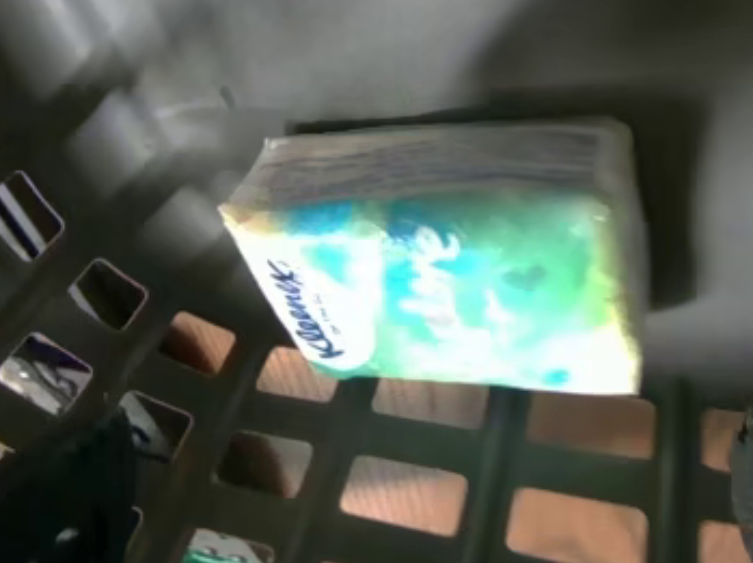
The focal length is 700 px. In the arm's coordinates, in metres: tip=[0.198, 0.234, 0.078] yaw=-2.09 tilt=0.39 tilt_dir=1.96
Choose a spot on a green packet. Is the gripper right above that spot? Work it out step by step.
Green packet: at (443, 242)
Spot straight below the gripper: (472, 257)
Offset right in the picture ≈ -0.005 m
Offset up in the picture ≈ 0.002 m
Picture right, in the arm's axes = (cos(yaw), sin(yaw)) = (cos(-2.09), sin(-2.09)) = (-0.496, -0.868)
Picture up, in the arm's axes = (-sin(yaw), cos(yaw)) = (0.868, -0.496)
Move = offset right × picture right + offset up × picture up = -0.005 × (-0.496, -0.868) + 0.002 × (0.868, -0.496) = (0.004, 0.003) m
New position = tip + move = (0.198, 0.234) + (0.004, 0.003) = (0.202, 0.237) m
Length of the move = √(0.004² + 0.003²) = 0.005 m
Lined up (within 0.02 m)? 0.005 < 0.02, so yes
